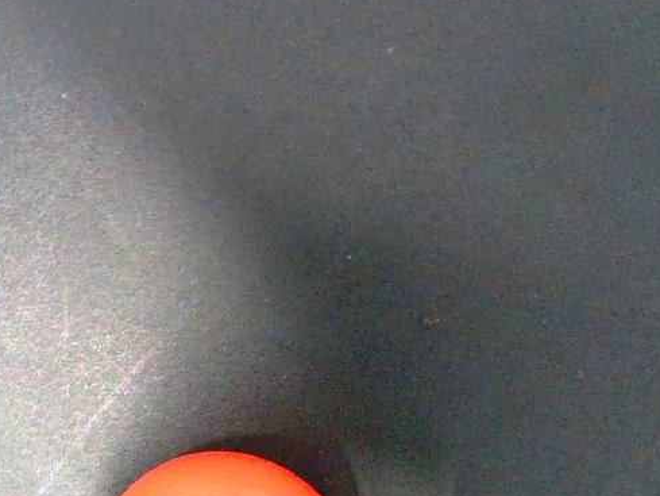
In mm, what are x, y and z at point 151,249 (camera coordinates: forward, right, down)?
(111, -35, 0)

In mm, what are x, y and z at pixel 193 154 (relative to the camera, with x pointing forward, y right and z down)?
(109, -26, -18)

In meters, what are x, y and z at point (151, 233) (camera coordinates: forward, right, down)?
(0.110, -0.035, -0.003)

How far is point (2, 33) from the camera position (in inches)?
4.26

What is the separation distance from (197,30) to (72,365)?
7.0 centimetres

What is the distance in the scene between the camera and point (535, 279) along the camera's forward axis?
110 millimetres

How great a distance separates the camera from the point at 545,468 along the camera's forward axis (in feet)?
0.369

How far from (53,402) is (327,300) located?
60 millimetres

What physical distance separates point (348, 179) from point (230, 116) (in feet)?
0.083

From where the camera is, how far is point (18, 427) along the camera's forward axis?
11.3cm

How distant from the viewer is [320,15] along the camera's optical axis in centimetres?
10.8

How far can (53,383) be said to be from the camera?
11.2 centimetres

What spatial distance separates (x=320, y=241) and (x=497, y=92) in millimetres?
41

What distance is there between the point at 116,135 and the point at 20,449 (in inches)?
2.66

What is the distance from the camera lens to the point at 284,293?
0.364 ft

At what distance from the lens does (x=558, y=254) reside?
110 millimetres

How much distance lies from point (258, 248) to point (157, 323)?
0.025 meters

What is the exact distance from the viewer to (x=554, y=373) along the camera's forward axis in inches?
4.39
